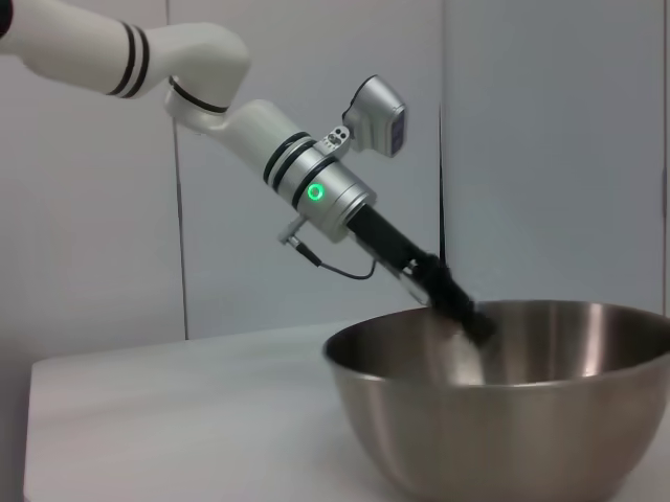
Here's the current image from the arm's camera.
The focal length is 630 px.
Can you tell how far the bowl at (504,404) is from the camera? Give it in centimeters. Just the number. Answer: 32.1
Can you tell how far the surface at (321,412) is from the camera? Give it in centimeters. Just the number. Answer: 54.8
Can you tell how far the surface at (652,115) is from the camera? Give it in centimeters. Just the number. Answer: 65.9
